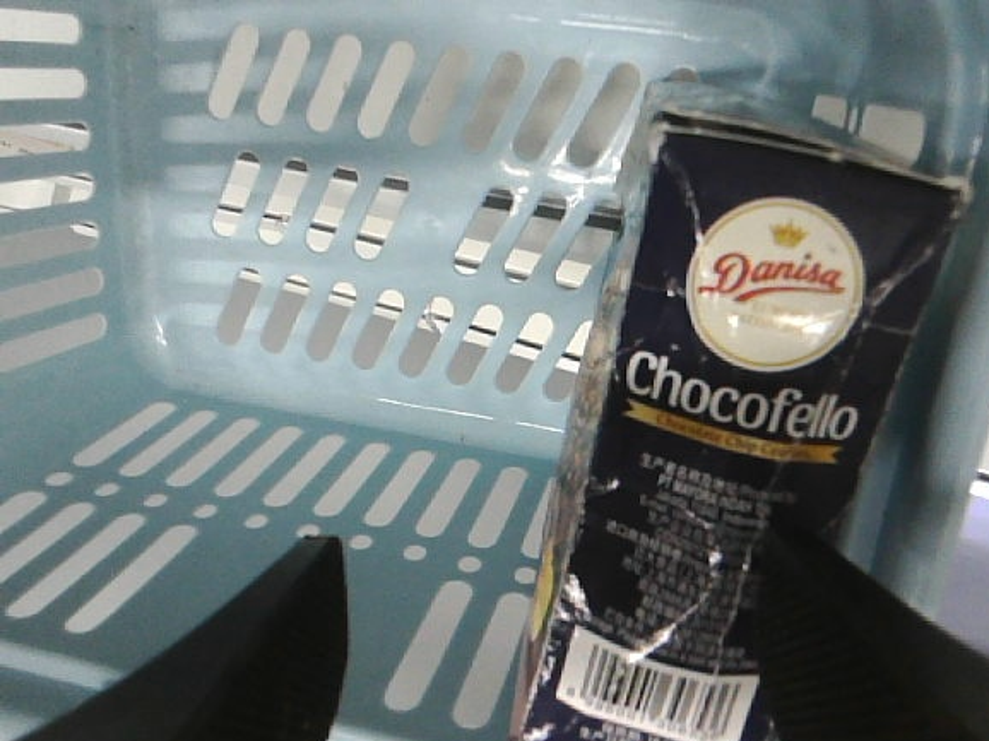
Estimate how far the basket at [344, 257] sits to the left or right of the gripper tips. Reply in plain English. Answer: 68 mm to the left, more or less.
